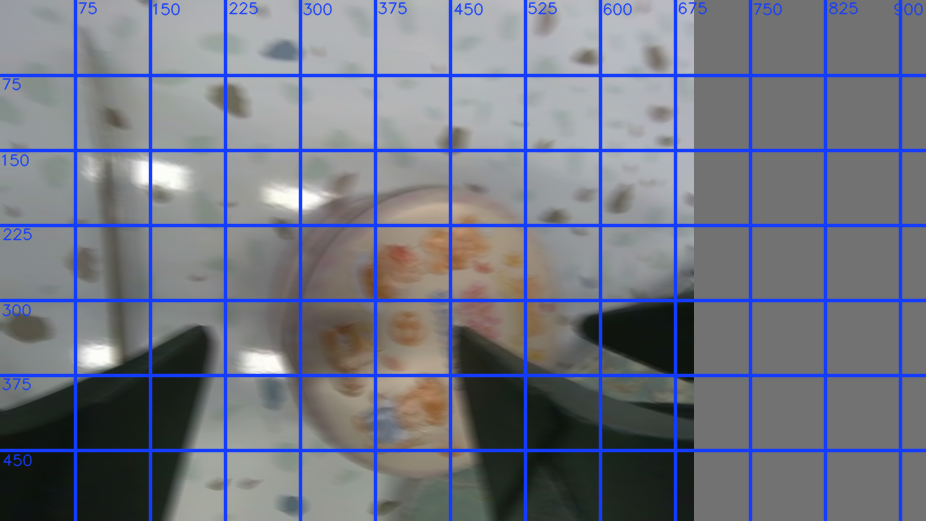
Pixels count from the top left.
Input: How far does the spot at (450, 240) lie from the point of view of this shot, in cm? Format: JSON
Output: {"answer_cm": 18.3}
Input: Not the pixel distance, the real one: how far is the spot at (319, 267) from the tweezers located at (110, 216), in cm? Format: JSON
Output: {"answer_cm": 11.3}
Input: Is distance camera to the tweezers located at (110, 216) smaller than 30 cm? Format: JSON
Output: {"answer": true}
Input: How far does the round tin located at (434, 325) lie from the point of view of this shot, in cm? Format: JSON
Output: {"answer_cm": 18.5}
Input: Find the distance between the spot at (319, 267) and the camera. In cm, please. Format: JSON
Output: {"answer_cm": 17.0}
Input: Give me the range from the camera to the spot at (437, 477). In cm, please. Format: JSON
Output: {"answer_cm": 27.2}
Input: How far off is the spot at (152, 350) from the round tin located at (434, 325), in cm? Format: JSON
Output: {"answer_cm": 11.4}
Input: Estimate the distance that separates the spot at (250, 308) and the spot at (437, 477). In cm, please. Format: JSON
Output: {"answer_cm": 16.5}
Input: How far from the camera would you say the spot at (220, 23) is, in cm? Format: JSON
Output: {"answer_cm": 21.0}
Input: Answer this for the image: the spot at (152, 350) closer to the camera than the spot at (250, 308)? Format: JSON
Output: {"answer": true}
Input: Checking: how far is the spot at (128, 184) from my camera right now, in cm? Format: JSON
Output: {"answer_cm": 20.5}
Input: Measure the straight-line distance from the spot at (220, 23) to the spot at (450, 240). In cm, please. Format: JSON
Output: {"answer_cm": 15.7}
